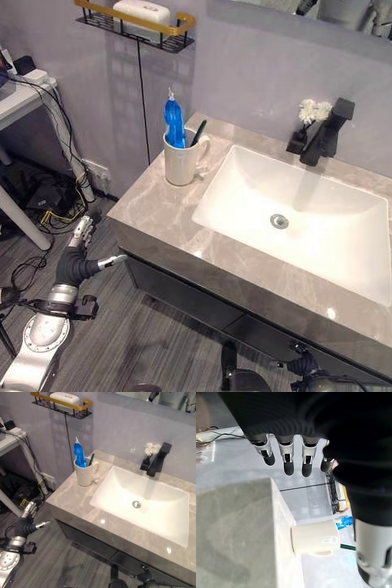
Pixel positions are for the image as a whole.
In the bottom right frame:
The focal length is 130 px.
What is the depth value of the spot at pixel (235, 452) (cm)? 86.4 centimetres
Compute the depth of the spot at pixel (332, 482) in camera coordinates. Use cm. 67.3 centimetres
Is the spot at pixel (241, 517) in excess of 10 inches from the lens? Nope
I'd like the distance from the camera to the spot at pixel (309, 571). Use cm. 56.7 centimetres
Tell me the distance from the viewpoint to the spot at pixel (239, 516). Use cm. 19.1 centimetres
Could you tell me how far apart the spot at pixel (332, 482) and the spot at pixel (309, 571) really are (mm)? 452 millimetres
